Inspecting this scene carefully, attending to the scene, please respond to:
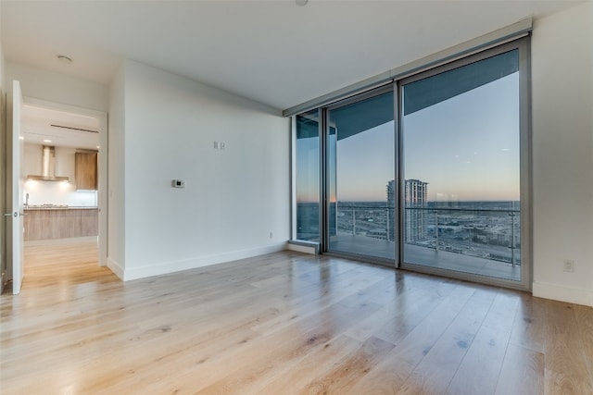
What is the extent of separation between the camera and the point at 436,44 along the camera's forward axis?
3084mm

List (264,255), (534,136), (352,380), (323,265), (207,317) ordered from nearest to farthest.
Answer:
(352,380) < (207,317) < (534,136) < (323,265) < (264,255)

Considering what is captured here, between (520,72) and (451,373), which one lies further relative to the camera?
(520,72)

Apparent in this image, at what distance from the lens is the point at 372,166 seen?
4.27m

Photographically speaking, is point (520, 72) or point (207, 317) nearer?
point (207, 317)

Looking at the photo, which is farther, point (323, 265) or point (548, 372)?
point (323, 265)

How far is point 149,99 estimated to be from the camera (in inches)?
140

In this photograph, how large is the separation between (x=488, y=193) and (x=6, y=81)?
6236mm

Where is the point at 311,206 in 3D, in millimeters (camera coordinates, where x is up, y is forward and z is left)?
(-184, 5262, -304)

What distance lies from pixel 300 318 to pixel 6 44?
4.42m

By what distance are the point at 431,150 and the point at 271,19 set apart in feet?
8.50

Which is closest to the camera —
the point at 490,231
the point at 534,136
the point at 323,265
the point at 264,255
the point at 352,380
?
the point at 352,380

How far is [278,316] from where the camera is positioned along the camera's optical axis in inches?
90.6

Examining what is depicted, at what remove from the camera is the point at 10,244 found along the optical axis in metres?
3.40

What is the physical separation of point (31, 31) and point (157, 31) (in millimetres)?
1328

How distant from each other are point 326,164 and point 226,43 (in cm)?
262

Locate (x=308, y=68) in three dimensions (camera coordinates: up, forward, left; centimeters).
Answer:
(177, 365, -16)

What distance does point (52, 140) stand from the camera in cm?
660

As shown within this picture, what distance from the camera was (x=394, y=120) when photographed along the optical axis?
3.87m

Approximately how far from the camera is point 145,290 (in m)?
2.96

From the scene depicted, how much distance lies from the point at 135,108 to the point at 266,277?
2769 mm

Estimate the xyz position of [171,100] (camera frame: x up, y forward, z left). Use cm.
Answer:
(138, 375, 176)

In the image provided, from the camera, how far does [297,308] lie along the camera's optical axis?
247 cm
